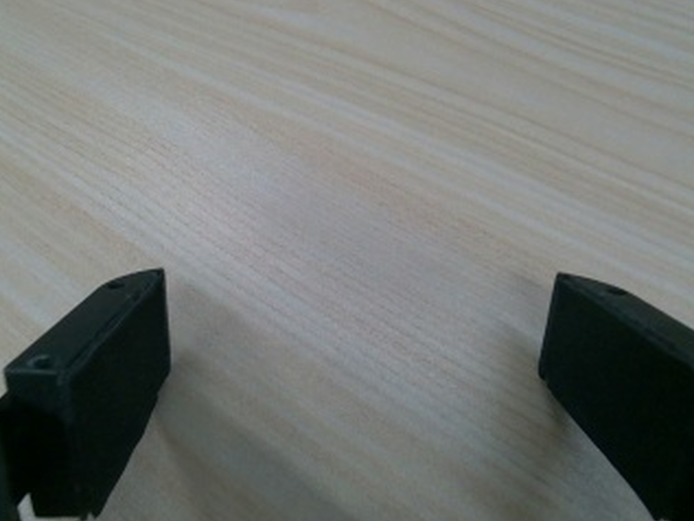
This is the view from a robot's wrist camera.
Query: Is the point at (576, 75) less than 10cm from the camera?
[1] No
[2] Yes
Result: [1] No
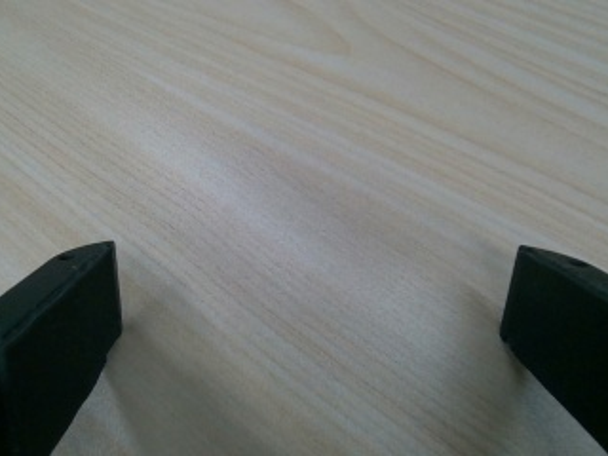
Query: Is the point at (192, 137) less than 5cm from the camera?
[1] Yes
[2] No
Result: [2] No
